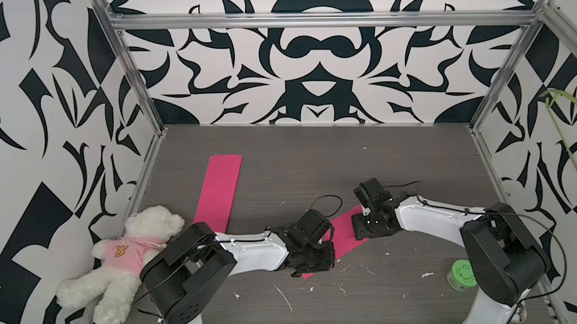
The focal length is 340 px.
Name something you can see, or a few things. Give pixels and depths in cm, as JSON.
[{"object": "green hoop hanger", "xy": [546, 95], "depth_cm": 90.9}]
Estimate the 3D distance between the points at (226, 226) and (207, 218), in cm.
6.4
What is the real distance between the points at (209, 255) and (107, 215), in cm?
61.0
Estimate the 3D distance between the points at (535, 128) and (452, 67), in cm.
30.6
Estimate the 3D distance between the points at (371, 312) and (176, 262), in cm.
54.7
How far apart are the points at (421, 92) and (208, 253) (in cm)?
93.3
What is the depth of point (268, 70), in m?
1.10
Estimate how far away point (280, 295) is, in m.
0.86
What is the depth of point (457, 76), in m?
1.12
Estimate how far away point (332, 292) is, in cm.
86.0
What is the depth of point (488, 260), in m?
0.49
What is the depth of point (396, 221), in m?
0.69
